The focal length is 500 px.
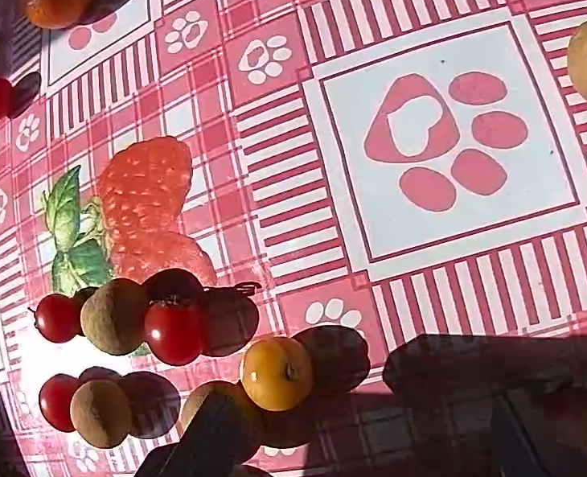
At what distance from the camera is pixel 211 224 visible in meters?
0.167

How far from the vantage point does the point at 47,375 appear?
19.7 centimetres

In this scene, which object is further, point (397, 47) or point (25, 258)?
point (25, 258)

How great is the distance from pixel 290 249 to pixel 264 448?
6.6 centimetres

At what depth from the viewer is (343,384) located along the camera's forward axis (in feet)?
0.476

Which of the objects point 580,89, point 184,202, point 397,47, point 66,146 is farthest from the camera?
point 66,146

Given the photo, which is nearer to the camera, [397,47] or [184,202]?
[397,47]

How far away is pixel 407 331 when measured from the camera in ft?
0.458

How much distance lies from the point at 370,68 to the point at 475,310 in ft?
0.267

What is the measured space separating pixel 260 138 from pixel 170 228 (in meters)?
0.046

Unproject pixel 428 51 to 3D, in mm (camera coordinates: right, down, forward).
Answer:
(40, -59, 143)

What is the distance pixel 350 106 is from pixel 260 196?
0.040m

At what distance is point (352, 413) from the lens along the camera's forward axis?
14.4 cm

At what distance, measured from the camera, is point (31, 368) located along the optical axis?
0.660 ft

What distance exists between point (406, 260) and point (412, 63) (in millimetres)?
61

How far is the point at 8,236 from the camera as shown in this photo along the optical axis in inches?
8.37

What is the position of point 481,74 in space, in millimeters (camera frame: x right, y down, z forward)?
(55, -51, 137)

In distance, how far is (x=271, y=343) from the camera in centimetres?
13.8

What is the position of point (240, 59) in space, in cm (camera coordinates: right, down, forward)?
(-2.0, -6.3, 16.8)

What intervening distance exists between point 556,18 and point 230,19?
0.373 ft

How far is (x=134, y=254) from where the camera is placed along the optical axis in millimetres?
179

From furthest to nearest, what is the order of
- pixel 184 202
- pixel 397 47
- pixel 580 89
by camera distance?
pixel 184 202 → pixel 397 47 → pixel 580 89

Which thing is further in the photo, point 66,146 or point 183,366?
point 66,146
